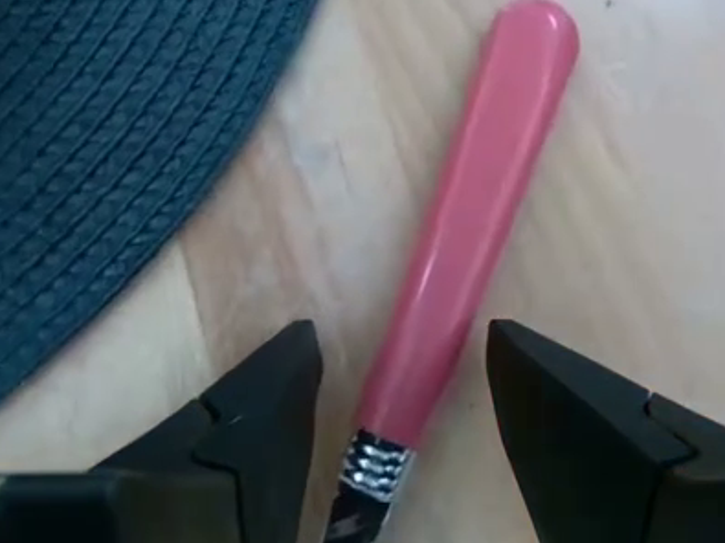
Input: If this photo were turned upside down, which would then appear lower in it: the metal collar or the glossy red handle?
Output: the glossy red handle
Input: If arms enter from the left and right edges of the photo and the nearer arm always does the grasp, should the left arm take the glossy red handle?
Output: no
